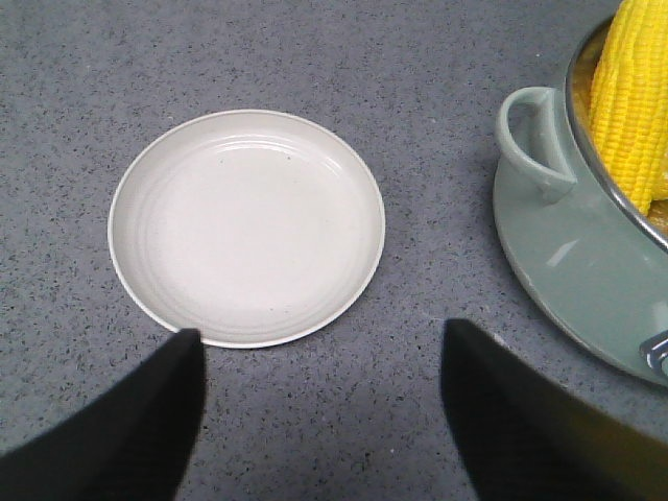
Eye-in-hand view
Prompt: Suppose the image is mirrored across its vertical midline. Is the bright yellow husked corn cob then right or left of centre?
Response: left

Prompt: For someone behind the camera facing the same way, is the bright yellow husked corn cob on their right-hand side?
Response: yes

